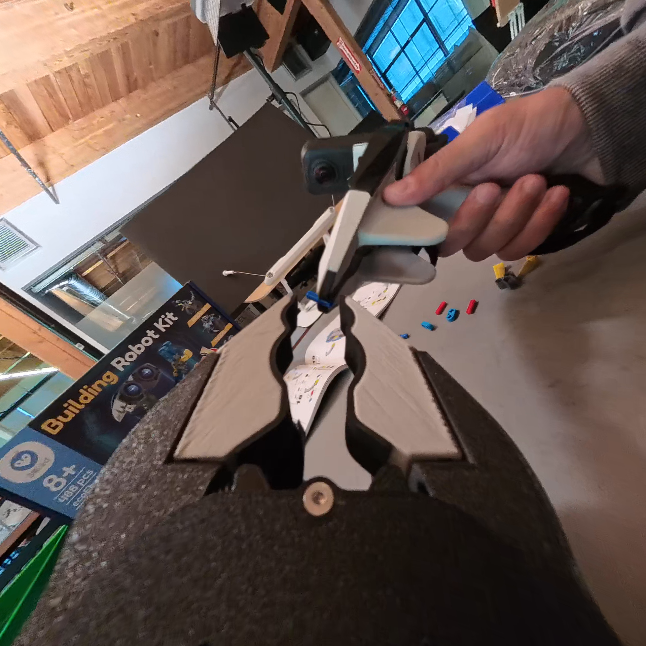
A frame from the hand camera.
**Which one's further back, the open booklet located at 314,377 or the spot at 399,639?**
open booklet located at 314,377

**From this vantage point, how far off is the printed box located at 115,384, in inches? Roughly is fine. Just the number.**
15

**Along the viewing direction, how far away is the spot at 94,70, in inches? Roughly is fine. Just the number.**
113

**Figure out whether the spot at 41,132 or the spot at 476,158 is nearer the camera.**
spot at 476,158

